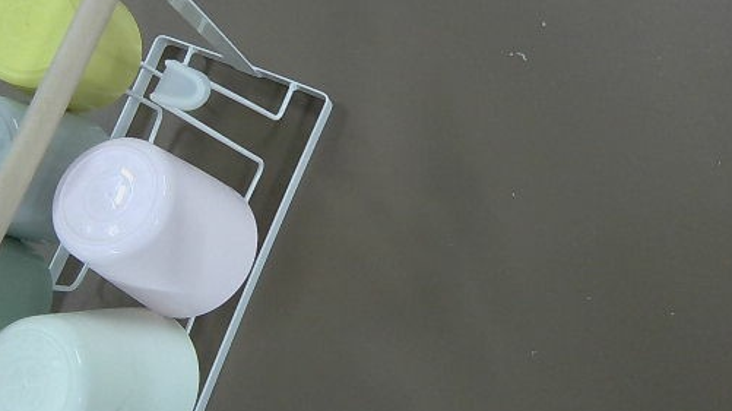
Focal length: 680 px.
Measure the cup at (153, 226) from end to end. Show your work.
Actual span ≈ 10.0 cm
Edge pixels: (65, 173), (243, 280)
Apparent span = sqrt((243 - 65)^2 + (280 - 173)^2) = 208 px
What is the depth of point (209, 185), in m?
0.330
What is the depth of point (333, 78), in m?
0.459
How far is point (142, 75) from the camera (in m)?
0.469
